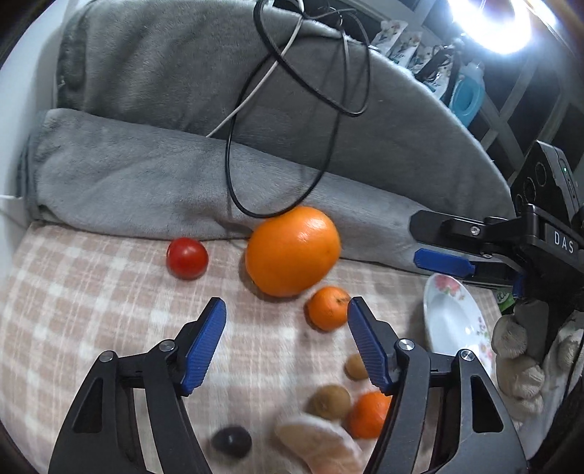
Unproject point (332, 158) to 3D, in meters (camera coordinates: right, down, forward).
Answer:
(0.045, -0.084, 0.211)

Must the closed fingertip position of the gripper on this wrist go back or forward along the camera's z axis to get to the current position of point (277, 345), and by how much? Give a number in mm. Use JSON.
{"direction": "forward", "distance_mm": 26}

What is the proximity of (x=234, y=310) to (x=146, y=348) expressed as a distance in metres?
0.073

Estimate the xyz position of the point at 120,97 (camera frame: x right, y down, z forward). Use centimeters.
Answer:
(-15.0, -13.0, 12.8)

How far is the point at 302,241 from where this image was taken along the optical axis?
150 millimetres

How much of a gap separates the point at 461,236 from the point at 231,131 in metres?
0.188

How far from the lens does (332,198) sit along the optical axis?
0.197 metres

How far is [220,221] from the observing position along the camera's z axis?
18.5 cm

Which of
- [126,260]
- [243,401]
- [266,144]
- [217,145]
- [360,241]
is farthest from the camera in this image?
[360,241]

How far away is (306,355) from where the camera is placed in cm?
15.9

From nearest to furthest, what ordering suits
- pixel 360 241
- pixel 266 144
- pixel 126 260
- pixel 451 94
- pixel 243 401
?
pixel 243 401, pixel 126 260, pixel 266 144, pixel 360 241, pixel 451 94

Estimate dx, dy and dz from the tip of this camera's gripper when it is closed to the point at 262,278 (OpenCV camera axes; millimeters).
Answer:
(-18, -9, 29)

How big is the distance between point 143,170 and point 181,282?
99 millimetres

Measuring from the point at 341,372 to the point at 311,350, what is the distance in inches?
1.28

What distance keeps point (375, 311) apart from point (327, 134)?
0.183 metres

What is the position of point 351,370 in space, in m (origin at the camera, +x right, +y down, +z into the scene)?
(0.050, 0.101, 0.152)

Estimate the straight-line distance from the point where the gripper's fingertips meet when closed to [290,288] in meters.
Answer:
0.032

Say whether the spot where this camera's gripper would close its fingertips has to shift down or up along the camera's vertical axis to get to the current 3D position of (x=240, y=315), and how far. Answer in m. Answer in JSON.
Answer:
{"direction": "down", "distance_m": 0.021}

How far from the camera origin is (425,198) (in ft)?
0.853

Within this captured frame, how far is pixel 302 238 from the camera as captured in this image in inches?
5.90

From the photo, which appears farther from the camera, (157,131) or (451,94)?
(451,94)

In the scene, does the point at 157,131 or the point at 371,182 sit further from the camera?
the point at 371,182

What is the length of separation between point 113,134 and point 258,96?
13.2cm

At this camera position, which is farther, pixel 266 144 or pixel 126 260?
pixel 266 144

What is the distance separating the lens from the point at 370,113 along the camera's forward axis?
17.4 centimetres

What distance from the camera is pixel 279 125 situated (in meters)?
0.181

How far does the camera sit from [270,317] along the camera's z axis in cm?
16.9
